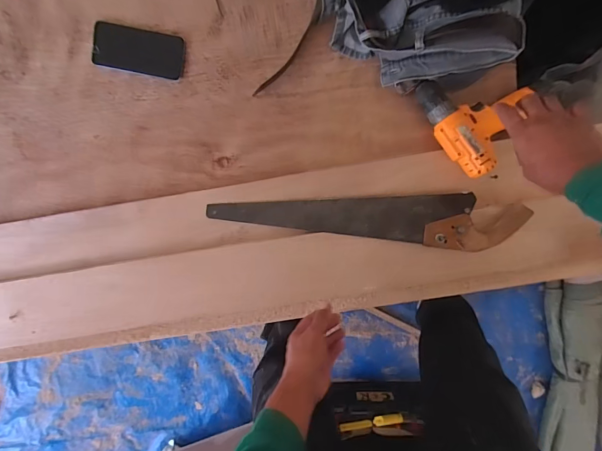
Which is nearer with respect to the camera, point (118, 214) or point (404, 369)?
point (118, 214)

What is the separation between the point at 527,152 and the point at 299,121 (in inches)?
14.51

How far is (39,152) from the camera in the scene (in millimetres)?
659

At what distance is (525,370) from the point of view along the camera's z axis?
1096 millimetres

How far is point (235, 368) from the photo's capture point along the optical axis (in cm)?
110.8

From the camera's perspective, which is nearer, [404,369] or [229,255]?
[229,255]

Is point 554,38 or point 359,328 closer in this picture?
point 554,38

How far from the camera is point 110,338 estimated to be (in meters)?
0.715

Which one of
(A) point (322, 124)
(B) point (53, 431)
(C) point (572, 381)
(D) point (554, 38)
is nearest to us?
(A) point (322, 124)

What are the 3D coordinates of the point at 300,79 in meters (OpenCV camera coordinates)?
(0.000, -0.262, 0.642)

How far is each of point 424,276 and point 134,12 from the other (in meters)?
0.692

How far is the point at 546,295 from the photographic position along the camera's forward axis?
104.0cm

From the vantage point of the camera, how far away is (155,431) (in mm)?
1162

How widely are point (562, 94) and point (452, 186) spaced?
0.387 meters

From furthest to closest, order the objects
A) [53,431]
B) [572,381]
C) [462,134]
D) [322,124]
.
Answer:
[53,431] → [572,381] → [322,124] → [462,134]

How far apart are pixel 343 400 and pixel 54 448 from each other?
3.138 feet

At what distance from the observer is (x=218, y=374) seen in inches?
43.73

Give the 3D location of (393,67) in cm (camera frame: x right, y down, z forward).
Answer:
(15.6, -26.7, 60.7)

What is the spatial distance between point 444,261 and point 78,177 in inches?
27.35

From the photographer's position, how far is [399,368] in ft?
3.663

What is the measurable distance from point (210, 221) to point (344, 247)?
253 millimetres

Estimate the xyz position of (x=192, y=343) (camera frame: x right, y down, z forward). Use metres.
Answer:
(-0.328, 0.358, 1.088)

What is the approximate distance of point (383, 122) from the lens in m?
0.668
